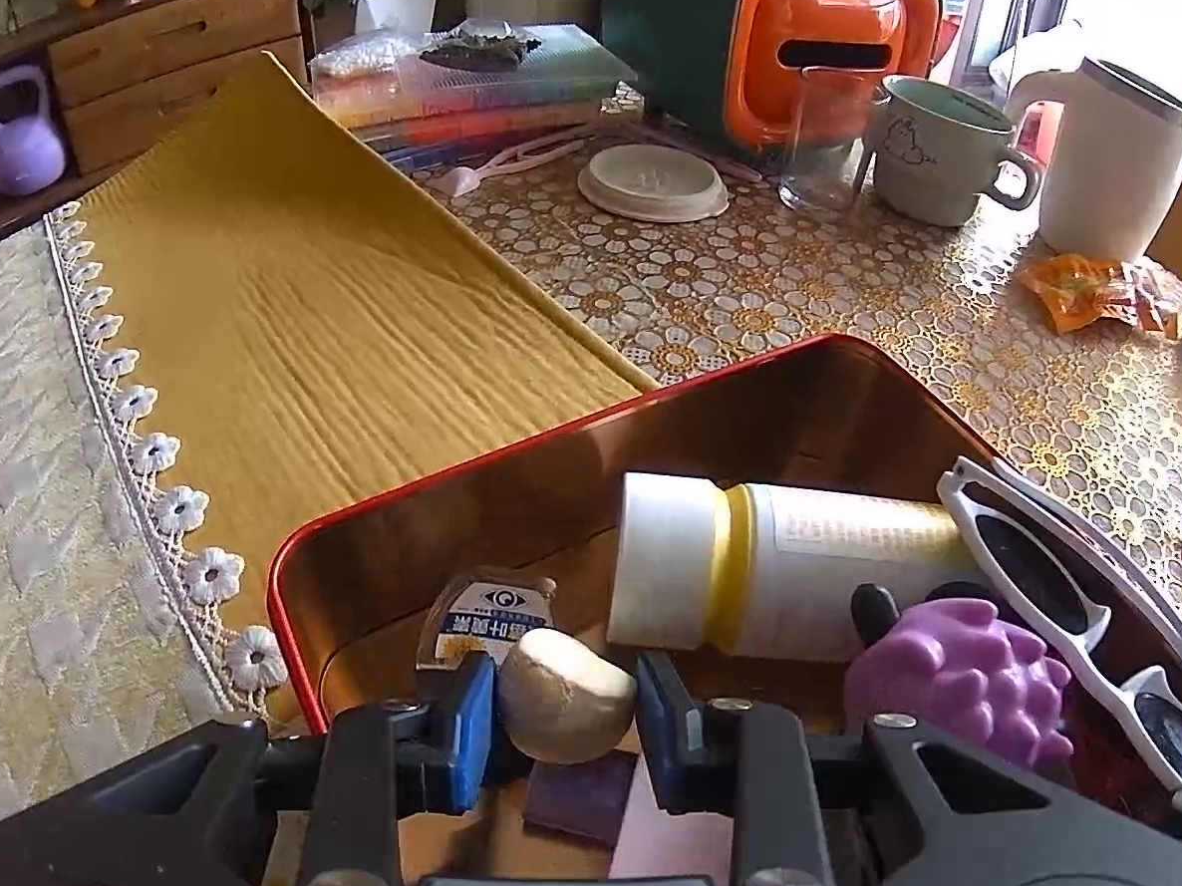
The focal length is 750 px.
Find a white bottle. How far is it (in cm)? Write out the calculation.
Position in the image: (783, 564)
Endpoints: (788, 660), (804, 488)
Apparent size = sqrt((804 - 788)^2 + (660 - 488)^2) = 173 px
Actual size: about 4.2 cm
Distance = focal length * actual size / apparent size = 750 * 4.2 / 173 = 18.2 cm
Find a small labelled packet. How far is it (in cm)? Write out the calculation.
Position in the image: (489, 614)
Endpoints: (424, 627), (551, 602)
Apparent size = sqrt((551 - 424)^2 + (627 - 602)^2) = 129 px
Actual size: about 3.3 cm
Distance = focal length * actual size / apparent size = 750 * 3.3 / 129 = 19.2 cm
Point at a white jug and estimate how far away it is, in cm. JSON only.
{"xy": [1112, 155], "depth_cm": 32.3}
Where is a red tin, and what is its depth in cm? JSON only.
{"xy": [474, 474], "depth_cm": 17.3}
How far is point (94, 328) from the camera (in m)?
0.30
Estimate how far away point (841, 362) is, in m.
0.21
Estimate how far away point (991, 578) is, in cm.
15.0
